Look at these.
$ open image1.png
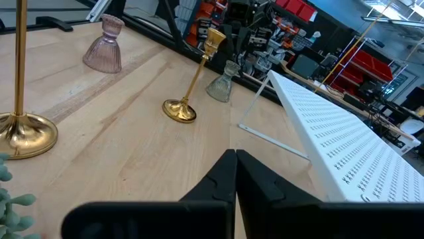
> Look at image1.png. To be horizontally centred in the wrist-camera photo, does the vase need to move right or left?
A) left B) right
B
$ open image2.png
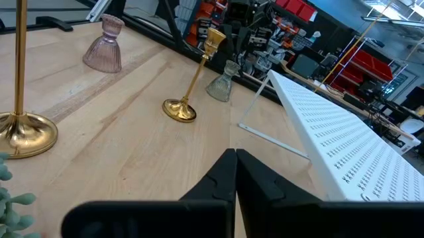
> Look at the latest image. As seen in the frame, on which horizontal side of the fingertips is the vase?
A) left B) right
A
